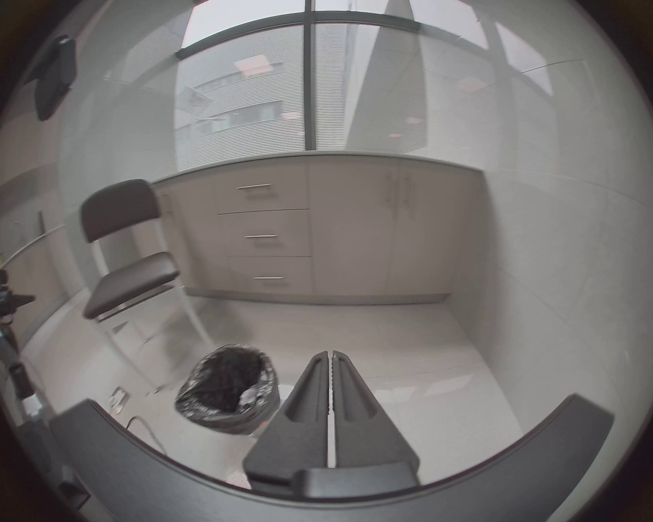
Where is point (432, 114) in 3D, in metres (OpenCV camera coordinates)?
(0.721, -1.001, 0.859)

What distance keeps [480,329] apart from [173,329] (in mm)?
1601

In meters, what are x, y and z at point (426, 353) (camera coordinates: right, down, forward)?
(0.444, 0.410, 0.662)

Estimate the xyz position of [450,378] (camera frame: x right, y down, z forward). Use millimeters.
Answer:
(496, 463, 529)

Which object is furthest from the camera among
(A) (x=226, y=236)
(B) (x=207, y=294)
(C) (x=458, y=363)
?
(B) (x=207, y=294)

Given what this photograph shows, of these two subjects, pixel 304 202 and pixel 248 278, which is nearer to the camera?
pixel 304 202

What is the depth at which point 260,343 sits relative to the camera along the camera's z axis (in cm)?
75.7

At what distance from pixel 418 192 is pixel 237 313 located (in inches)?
44.12

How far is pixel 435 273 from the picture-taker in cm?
82.3

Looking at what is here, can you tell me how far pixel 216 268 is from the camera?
2.902ft

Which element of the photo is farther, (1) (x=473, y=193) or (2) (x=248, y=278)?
(2) (x=248, y=278)

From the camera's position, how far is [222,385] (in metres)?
0.415

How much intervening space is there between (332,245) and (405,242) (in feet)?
1.101

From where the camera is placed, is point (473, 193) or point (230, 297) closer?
point (473, 193)

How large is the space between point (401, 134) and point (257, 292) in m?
1.363

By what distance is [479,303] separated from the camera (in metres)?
0.646

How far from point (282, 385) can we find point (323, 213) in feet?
2.311

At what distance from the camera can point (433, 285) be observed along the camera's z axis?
85.6 centimetres

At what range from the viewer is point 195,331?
0.786 metres

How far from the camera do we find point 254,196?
70.8 centimetres

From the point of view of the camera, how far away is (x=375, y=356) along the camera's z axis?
68.5 cm

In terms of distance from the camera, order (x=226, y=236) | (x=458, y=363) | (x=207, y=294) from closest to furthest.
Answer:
(x=458, y=363), (x=226, y=236), (x=207, y=294)

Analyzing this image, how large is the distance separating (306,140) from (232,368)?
4.006 ft
